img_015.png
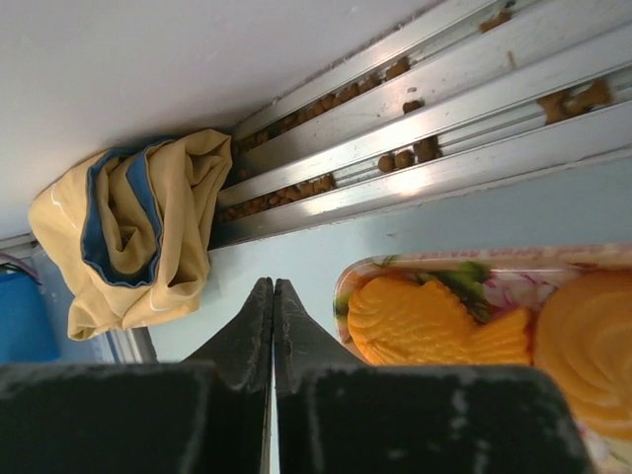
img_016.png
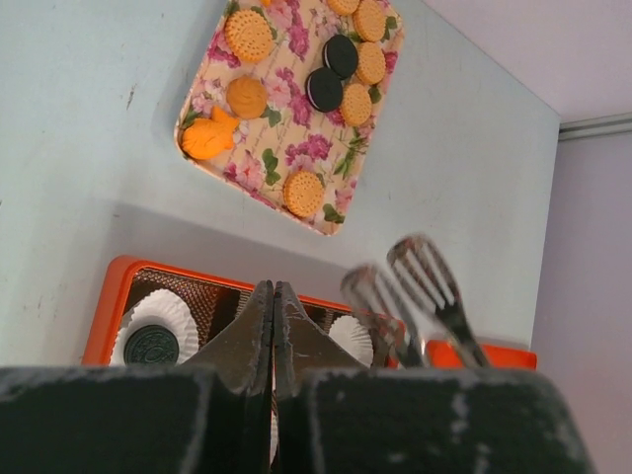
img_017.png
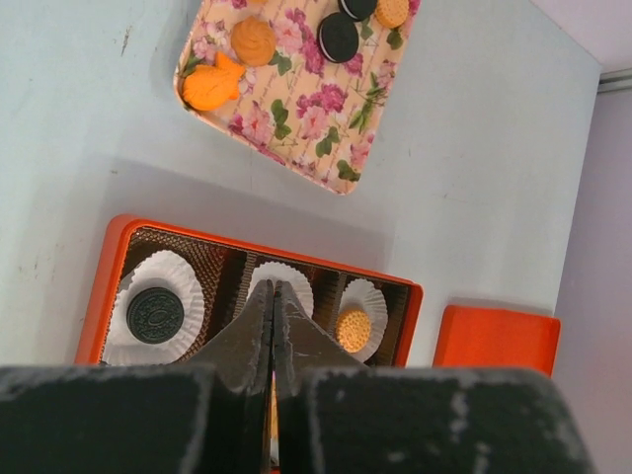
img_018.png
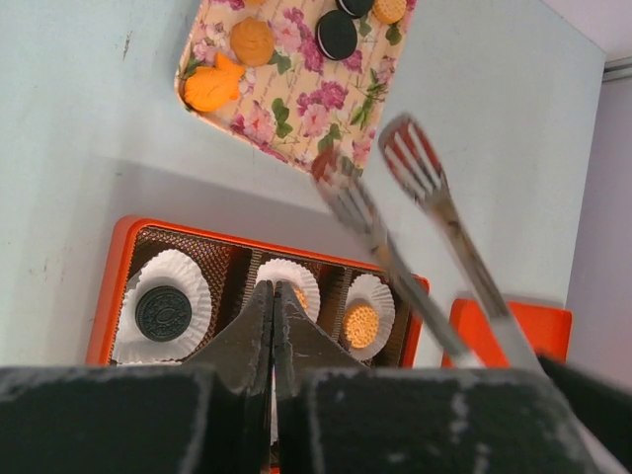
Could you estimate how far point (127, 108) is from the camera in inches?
12.7 in

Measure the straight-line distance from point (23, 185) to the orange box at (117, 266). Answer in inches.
3.5 in

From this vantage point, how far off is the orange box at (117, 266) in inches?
11.5 in

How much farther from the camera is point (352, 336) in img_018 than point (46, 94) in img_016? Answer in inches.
6.5 in

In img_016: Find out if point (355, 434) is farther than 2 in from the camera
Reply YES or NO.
NO

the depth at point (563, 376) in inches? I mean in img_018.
9.9 in

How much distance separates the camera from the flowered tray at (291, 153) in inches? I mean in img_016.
17.6 in

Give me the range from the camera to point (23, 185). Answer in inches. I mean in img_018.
11.2 in

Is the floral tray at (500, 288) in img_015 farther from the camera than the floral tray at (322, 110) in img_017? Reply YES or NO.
NO

